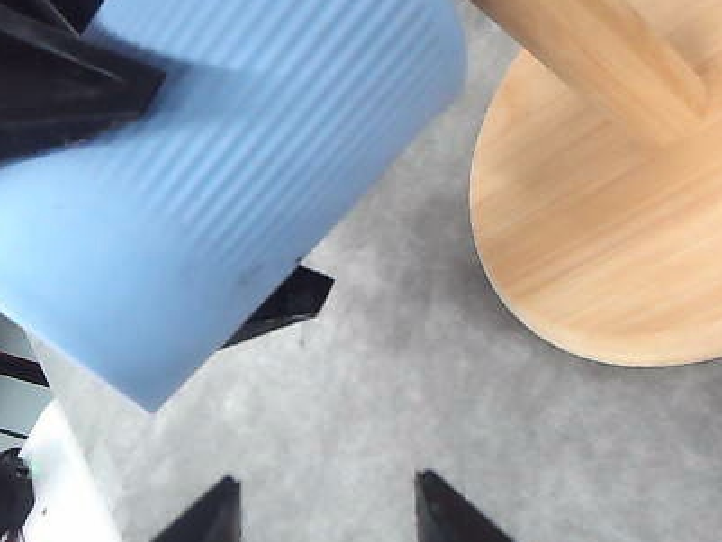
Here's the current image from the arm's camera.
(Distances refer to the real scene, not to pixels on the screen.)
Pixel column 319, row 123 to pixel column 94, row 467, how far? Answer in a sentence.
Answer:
The straight-line distance between pixel column 319, row 123 and pixel column 94, row 467 is 13.9 inches.
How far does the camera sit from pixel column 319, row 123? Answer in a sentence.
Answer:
In camera coordinates, pixel column 319, row 123 has a depth of 6.6 inches.
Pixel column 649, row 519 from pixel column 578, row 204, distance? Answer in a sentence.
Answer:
Pixel column 649, row 519 and pixel column 578, row 204 sit about 3.7 inches from each other.
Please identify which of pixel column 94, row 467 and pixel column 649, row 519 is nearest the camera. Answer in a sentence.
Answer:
Between pixel column 649, row 519 and pixel column 94, row 467, the nearer to the camera turns out to be pixel column 649, row 519.
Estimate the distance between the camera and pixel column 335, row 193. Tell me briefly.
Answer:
Pixel column 335, row 193 sits 7.1 inches from the camera.
